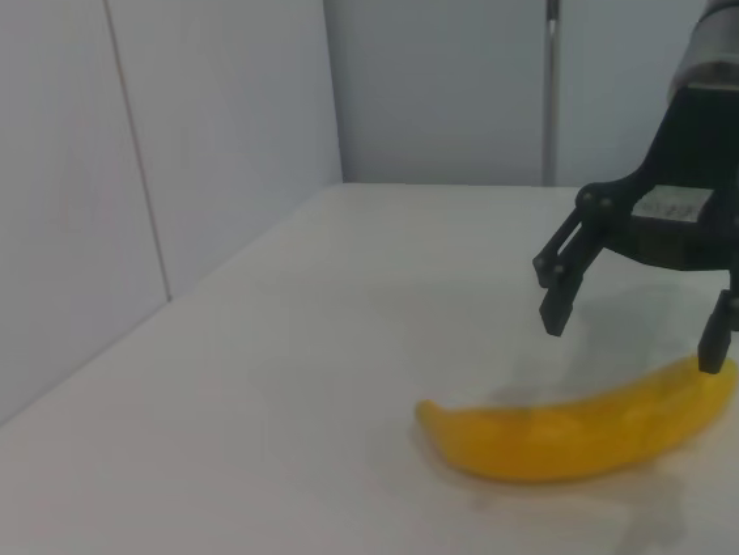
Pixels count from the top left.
### Depth reading at the surface at <385, 443> (centimeters)? Format: JSON
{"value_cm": 44.7}

### Let me know the depth of the surface at <60, 182>. [centimeters] Format: JSON
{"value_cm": 53.1}

### I'd like to know which is nearer the camera: the surface at <105, 246> or the surface at <359, 0>. Format: JSON
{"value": "surface at <105, 246>"}

### Check which of the surface at <555, 28> and the surface at <287, 308> is farther from the camera. Format: JSON
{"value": "surface at <555, 28>"}

### Quick check: how far is the surface at <385, 443> from the surface at <555, 28> (centimeters)? Format: JSON
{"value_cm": 53.1}

### What is the Euclidean distance between the surface at <60, 182> and the surface at <287, 308> (centimeters)? Format: JSON
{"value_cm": 19.1}

### Range to the surface at <266, 301> (centimeters)? Format: JSON
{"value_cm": 64.0}

### Distance between the surface at <105, 246> and the surface at <266, 301> please
[centimeters] Format: JSON
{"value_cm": 13.2}

